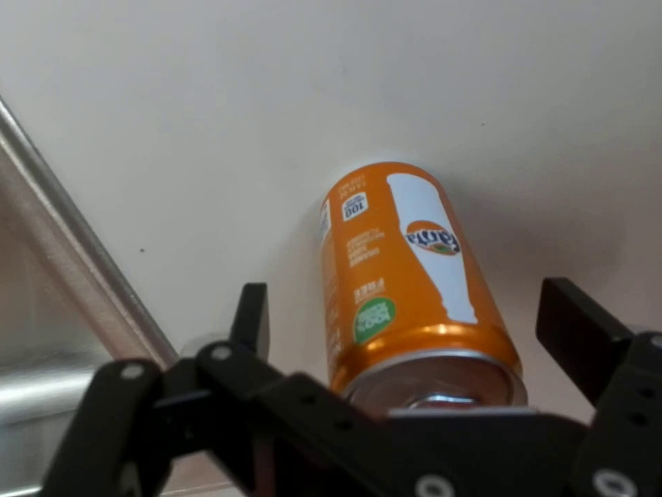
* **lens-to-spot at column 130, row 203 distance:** 21.8 centimeters
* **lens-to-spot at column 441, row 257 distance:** 16.3 centimeters
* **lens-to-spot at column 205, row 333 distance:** 26.9 centimeters
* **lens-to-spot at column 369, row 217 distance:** 18.4 centimeters
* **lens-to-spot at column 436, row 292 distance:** 14.9 centimeters
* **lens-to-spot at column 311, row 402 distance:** 9.0 centimeters
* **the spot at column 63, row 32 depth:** 17.4 centimeters
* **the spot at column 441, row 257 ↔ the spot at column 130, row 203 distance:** 13.7 centimeters
